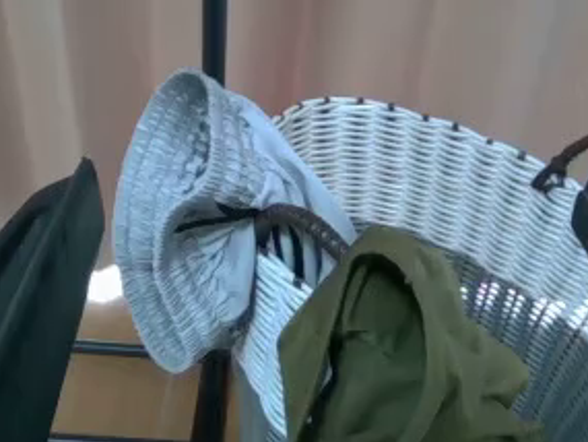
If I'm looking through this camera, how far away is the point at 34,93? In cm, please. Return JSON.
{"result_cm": 93.1}

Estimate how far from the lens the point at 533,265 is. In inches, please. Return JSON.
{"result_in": 26.6}

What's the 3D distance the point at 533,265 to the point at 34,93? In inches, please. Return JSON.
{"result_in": 27.2}

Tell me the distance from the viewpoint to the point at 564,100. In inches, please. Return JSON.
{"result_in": 36.8}

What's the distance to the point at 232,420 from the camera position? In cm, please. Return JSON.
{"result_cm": 87.8}

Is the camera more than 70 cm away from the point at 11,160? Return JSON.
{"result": true}

